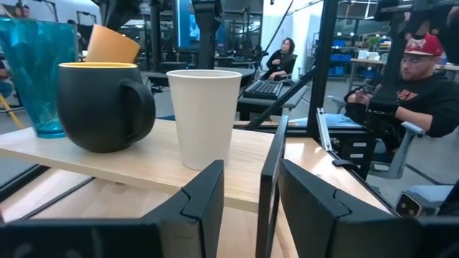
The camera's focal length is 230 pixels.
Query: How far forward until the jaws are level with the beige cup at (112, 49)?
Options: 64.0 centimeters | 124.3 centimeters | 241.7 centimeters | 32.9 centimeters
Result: 32.9 centimeters
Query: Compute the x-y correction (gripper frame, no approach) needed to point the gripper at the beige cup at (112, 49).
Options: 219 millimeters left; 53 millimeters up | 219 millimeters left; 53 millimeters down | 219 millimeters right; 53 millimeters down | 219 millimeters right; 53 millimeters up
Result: 219 millimeters left; 53 millimeters up
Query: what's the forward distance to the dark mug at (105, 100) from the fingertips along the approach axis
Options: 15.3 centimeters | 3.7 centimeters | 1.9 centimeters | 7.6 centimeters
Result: 15.3 centimeters
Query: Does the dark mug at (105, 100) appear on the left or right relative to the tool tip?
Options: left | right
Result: left
